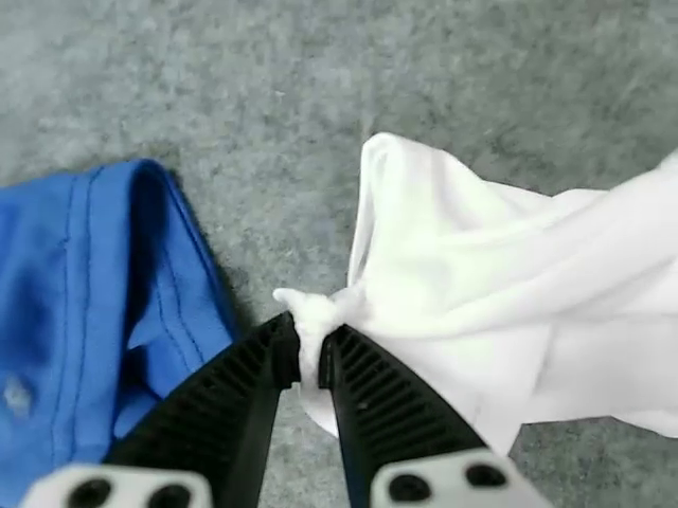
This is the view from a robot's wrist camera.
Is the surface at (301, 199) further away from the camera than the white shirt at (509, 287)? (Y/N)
Y
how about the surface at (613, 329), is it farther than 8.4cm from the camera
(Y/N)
Y
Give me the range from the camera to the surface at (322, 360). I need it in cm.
12.6cm
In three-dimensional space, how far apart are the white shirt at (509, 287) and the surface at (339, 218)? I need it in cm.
5.5cm
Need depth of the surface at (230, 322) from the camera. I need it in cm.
15.1cm
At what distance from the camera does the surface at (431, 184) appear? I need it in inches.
5.4in
